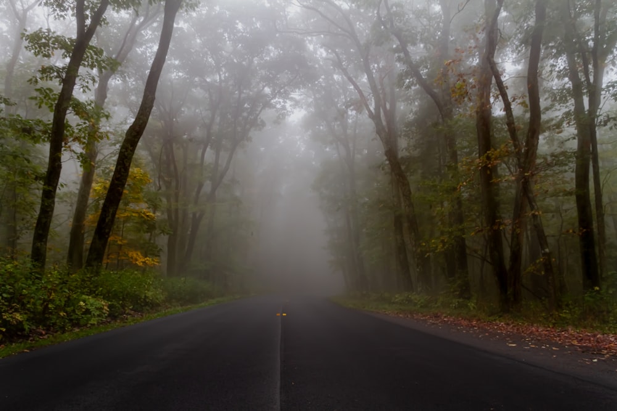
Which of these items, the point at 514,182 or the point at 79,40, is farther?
the point at 514,182

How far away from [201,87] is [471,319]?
20.1m

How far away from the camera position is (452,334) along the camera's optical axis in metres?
8.02

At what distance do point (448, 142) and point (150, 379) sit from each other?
13450mm

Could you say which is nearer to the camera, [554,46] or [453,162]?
[554,46]

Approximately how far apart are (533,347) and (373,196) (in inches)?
671

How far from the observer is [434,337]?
7.32m

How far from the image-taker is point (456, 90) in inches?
400

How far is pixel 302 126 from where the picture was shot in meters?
33.5

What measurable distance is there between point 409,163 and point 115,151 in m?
13.8

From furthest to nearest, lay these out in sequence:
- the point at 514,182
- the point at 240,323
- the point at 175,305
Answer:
the point at 175,305, the point at 514,182, the point at 240,323

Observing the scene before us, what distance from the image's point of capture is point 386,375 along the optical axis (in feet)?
14.0

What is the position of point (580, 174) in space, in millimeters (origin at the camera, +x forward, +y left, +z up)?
(10969, -7910, 914)

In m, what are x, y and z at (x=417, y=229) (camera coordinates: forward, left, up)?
(16.53, -4.77, -1.05)

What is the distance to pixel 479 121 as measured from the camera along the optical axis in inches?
450

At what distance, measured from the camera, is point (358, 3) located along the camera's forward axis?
49.7 ft

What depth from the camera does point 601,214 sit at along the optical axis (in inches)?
440

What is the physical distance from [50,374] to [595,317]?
432 inches

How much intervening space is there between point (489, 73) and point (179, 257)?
65.2ft

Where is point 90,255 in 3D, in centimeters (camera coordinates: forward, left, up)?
(1048, 605, -139)

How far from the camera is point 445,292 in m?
15.1

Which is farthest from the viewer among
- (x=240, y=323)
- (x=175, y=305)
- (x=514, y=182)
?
(x=175, y=305)

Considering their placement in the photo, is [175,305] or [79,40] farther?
[175,305]
